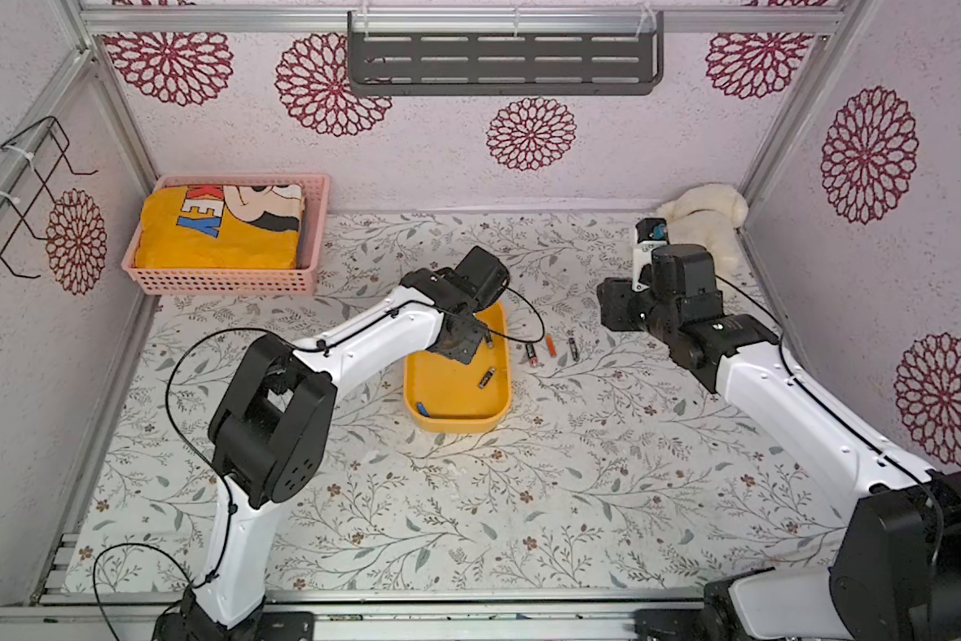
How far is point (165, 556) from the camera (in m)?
0.707
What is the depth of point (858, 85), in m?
0.947
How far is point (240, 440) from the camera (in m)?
0.541
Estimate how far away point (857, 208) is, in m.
0.966
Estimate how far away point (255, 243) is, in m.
1.100
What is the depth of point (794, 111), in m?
1.072
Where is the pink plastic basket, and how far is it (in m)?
(195, 233), 1.092 m
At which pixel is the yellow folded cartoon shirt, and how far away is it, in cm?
(258, 226), 112.8 cm
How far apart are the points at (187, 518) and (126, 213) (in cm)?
55.8
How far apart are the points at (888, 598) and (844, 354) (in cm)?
68.0
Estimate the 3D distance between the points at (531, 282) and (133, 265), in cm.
71.4
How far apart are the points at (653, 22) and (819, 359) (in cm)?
64.2
